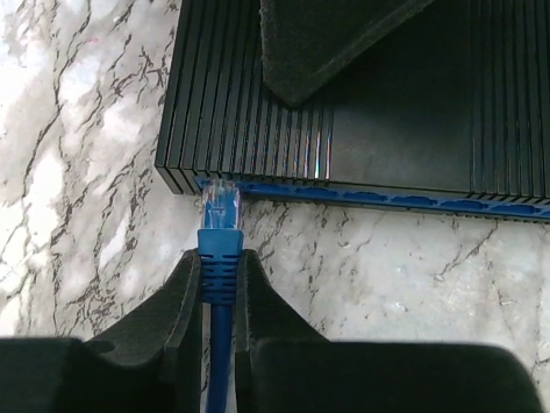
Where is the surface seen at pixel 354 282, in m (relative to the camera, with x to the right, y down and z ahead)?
(0.026, 0.025, 0.152)

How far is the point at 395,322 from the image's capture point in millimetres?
149

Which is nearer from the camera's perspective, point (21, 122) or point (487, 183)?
point (487, 183)

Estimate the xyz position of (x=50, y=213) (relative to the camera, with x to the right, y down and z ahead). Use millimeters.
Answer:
(-81, 3, 160)

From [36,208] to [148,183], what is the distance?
0.043 meters

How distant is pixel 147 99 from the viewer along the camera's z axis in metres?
0.167

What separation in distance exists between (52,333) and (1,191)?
0.185 ft

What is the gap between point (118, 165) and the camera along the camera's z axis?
16.3cm

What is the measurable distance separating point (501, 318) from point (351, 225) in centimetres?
5.5

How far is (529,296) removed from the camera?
0.149 metres

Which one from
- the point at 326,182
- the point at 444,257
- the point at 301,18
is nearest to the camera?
the point at 301,18

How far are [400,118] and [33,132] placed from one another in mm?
132

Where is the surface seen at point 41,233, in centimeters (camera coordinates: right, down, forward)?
(-8.4, 1.0, 15.9)

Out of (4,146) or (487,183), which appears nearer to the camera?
(487,183)

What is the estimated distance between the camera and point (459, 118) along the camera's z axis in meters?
0.133

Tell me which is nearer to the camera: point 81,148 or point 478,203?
point 478,203

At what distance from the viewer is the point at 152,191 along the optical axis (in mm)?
160

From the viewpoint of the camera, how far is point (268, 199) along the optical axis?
15.6 cm

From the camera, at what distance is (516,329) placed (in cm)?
14.7

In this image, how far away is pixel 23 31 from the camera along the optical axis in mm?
175

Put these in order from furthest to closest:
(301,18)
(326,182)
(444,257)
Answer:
(444,257) → (326,182) → (301,18)

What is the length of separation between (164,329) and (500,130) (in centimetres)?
10.7

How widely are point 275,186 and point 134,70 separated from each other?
0.077 meters
